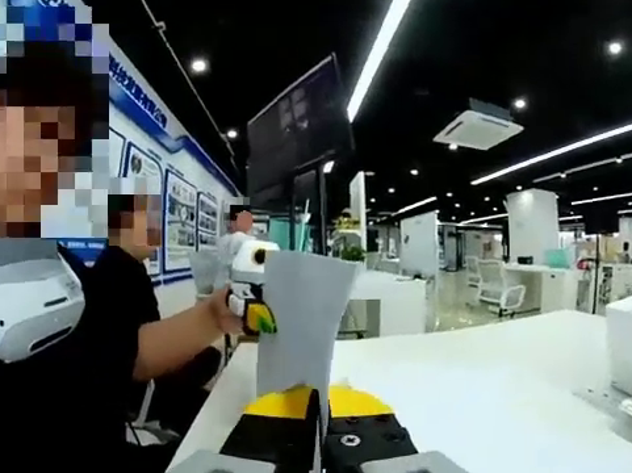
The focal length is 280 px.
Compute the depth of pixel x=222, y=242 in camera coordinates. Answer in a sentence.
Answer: Pixel x=222, y=242 lies at roughly 216.6 cm from the camera.
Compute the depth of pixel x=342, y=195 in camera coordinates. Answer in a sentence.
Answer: Pixel x=342, y=195 lies at roughly 470.0 cm from the camera.
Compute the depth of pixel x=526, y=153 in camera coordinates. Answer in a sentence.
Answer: Pixel x=526, y=153 lies at roughly 351.5 cm from the camera.
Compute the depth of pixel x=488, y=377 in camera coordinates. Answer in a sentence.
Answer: Pixel x=488, y=377 lies at roughly 37.8 cm from the camera.
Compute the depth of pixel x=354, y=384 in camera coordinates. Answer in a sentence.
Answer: Pixel x=354, y=384 lies at roughly 42.5 cm from the camera.
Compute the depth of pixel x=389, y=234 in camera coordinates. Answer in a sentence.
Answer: Pixel x=389, y=234 lies at roughly 468.4 cm from the camera.
